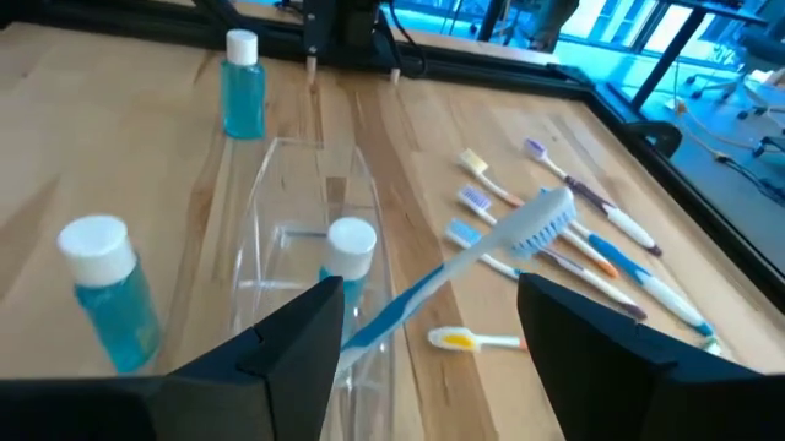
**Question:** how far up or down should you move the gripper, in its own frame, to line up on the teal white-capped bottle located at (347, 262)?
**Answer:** down by 2.5 cm

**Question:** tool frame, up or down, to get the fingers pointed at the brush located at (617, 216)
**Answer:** down

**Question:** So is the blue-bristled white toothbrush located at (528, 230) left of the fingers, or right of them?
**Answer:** right

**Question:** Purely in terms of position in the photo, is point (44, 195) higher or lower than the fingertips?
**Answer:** higher

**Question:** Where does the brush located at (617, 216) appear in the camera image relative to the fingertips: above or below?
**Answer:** above

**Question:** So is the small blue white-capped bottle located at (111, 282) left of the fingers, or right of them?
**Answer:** left

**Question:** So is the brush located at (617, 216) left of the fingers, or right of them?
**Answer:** right

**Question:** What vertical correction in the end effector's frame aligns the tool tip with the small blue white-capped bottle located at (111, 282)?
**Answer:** down by 2.6 cm

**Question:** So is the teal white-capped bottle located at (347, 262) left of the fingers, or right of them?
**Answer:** left

